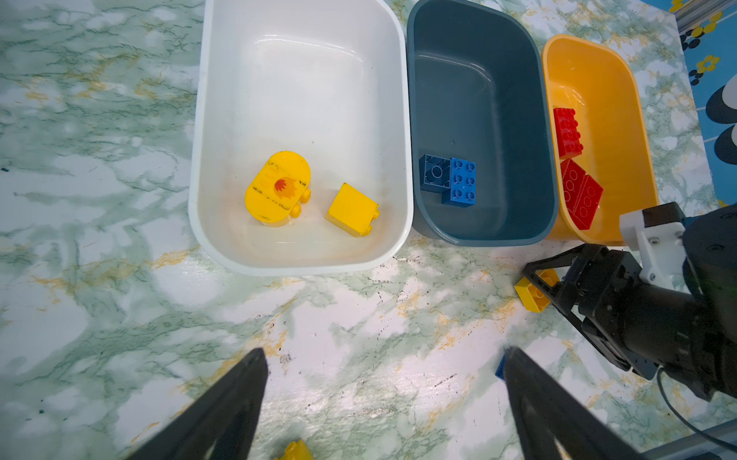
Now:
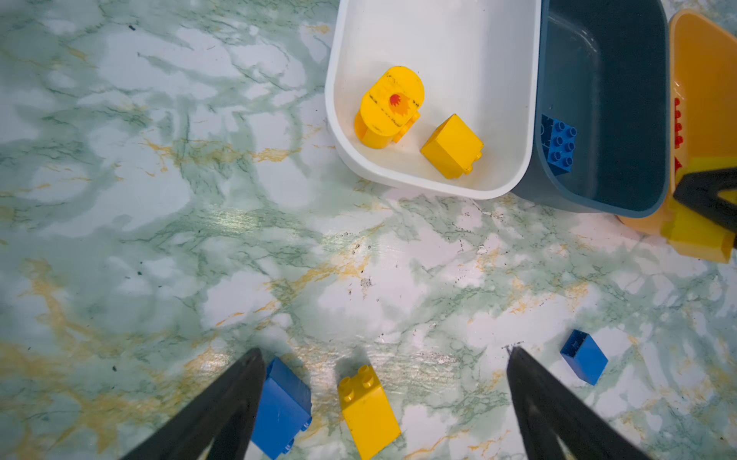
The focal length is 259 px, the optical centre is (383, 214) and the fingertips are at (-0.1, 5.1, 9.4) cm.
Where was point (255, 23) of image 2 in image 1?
[137, 134]
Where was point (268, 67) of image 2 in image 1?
[156, 173]
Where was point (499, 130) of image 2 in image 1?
[391, 187]
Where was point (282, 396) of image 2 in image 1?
out of view
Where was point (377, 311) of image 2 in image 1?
[300, 384]
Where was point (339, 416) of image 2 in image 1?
out of view
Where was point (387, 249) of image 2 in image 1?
[303, 320]
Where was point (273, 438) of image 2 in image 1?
out of view
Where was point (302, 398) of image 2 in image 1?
out of view
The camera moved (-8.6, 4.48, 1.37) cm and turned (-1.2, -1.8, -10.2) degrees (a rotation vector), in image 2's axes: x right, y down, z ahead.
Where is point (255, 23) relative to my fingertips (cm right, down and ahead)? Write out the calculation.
In image 1: (137, 134)
Lens distortion: small
Without the rotation = (137, 134) rotated by (1.2, 1.8, 10.2) degrees = (168, 89)
Disparity in x = 168 - 255 = -87 px
Pixels from centre = 168 - 383 = -215 px
Depth = (focal length * move right - pixels from centre * move ahead) / disparity = (259 * (-8.6) - (-215) * 1.37) / (-87) = (-2227.4 - (-294.55)) / (-87) = -1932.85 / (-87) = 22.2 cm
Right of the camera ≈ -11.1 cm
Down from the camera ≈ -15.3 cm
Offset = (right, down, depth) - fingertips = (-11.1, -15.3, 22.2) - (-0.1, 5.1, 9.4) = (-11.0, -20.4, 12.8) cm
Would closing now pinch that exact spot? no
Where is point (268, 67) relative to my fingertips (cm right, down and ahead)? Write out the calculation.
In image 1: (156, 173)
Lens distortion: small
Without the rotation = (156, 173) rotated by (1.2, 1.8, 10.2) degrees = (180, 131)
Disparity in x = 180 - 268 = -88 px
Pixels from centre = 180 - 383 = -203 px
Depth = (focal length * move right - pixels from centre * move ahead) / disparity = (259 * (-8.6) - (-203) * 1.37) / (-88) = (-2227.4 - (-278.11)) / (-88) = -1949.29 / (-88) = 22.2 cm
Right of the camera ≈ -9.9 cm
Down from the camera ≈ -11.8 cm
Offset = (right, down, depth) - fingertips = (-9.9, -11.8, 22.2) - (-0.1, 5.1, 9.4) = (-9.8, -16.9, 12.8) cm
Would closing now pinch that exact spot? no
